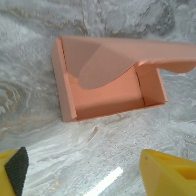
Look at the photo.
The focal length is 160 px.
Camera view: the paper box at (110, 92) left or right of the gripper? right
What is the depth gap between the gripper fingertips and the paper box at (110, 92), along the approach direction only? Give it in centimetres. 16.3
